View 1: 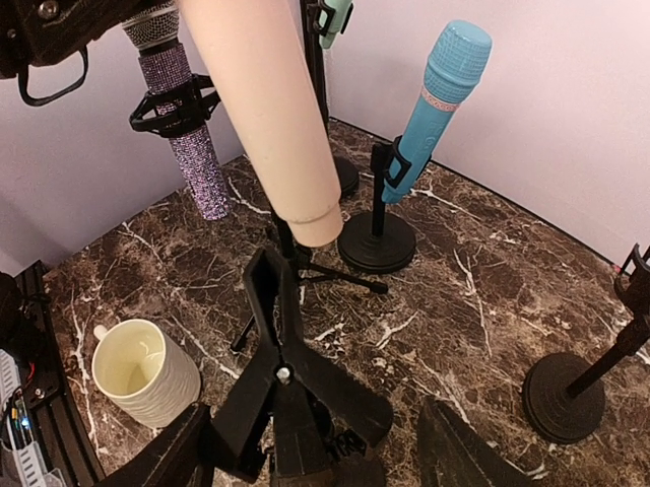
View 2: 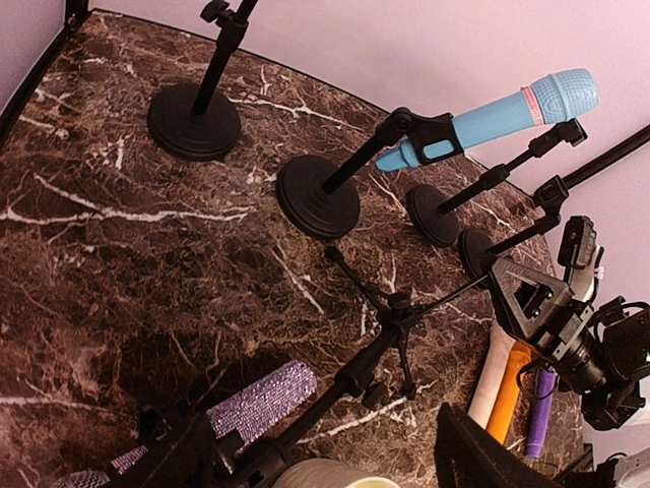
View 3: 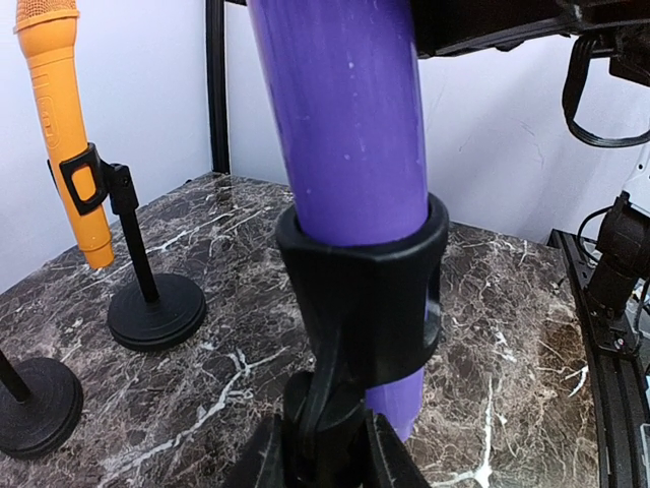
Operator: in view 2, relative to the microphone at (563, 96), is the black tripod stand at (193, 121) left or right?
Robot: Left.
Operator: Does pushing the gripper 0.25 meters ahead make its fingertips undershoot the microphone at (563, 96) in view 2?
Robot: Nope.
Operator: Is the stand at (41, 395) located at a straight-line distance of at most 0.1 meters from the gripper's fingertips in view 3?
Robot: Nope.
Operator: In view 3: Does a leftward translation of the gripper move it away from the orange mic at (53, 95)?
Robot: Nope.
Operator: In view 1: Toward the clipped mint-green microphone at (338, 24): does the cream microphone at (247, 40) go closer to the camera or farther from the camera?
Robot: Farther.
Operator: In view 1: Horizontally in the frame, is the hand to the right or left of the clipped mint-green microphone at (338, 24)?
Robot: Left.
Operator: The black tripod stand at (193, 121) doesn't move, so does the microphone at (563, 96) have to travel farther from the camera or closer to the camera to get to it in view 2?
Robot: Farther.
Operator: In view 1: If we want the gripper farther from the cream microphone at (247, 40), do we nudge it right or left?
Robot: Right.
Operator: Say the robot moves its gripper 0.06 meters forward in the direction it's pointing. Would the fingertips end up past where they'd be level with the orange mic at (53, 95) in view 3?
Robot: Nope.
